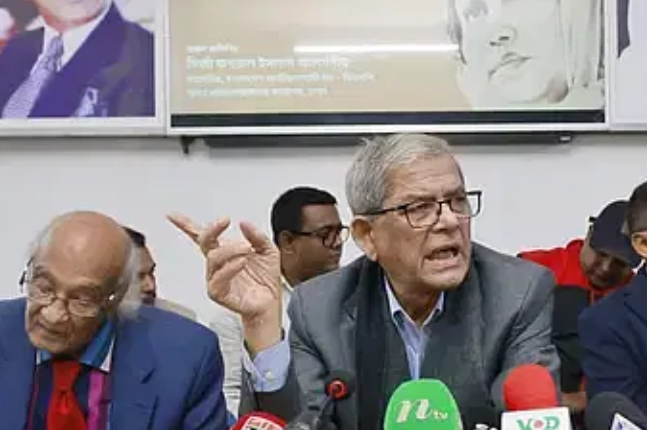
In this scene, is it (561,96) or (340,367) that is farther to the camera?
(561,96)

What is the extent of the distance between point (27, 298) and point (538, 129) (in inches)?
79.1

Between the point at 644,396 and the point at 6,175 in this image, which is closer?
the point at 644,396

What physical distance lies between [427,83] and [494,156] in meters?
0.39

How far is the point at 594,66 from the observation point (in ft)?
11.0

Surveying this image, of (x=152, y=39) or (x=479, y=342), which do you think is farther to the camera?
(x=152, y=39)

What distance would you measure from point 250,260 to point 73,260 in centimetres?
39

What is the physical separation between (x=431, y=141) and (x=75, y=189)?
2049 millimetres

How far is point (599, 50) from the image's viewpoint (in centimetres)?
336

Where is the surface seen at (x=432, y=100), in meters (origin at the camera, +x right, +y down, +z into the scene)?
(0.41, -0.43, 3.41)

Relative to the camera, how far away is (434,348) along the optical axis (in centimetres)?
185

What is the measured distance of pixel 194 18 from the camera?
347cm

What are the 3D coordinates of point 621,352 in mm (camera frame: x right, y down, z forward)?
(724, 335, 2164)

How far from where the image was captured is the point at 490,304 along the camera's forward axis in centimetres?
188

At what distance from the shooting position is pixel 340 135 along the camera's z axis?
3.45 meters

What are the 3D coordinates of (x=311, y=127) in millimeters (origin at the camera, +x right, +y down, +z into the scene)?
(-40, -327, 3438)

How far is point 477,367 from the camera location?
5.95 ft

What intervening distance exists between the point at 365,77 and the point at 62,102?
3.67 ft

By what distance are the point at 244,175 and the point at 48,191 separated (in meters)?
0.74

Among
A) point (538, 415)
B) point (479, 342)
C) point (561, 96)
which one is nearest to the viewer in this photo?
point (538, 415)

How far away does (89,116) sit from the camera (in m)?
3.47

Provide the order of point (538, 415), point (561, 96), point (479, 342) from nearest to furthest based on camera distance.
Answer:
point (538, 415) → point (479, 342) → point (561, 96)

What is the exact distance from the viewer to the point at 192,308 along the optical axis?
3.62 m
